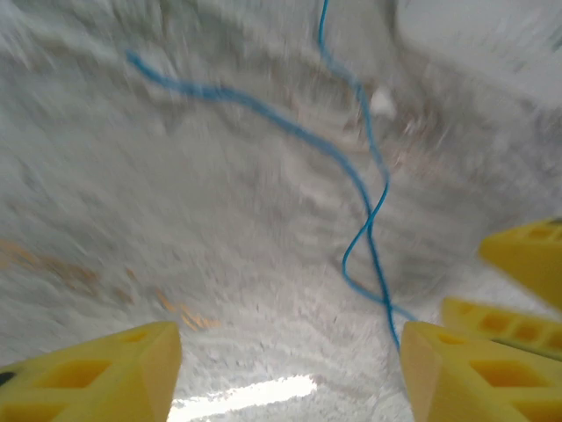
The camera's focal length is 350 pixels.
(1) Exercise: find the lateral displacement from the fingertips to the white perforated plastic basket at (502, 40). [centimetres] Use signs: + is right.
Solution: +11.8
(2) By how much should the gripper move forward to bring its tips level with the white perforated plastic basket at (502, 40)? [centimetres]
Solution: 14.5
(3) What vertical offset, in the gripper frame, lies between the white perforated plastic basket at (502, 40) and the gripper's approach axis? [centimetres] Use signs: + is up.
Solution: +7.6
